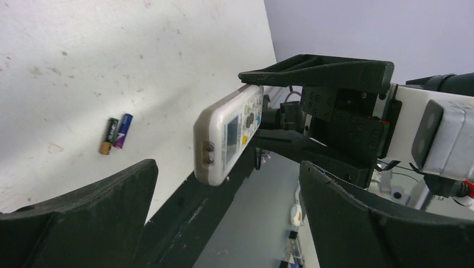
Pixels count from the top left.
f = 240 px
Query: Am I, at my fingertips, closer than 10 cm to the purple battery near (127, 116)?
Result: No.
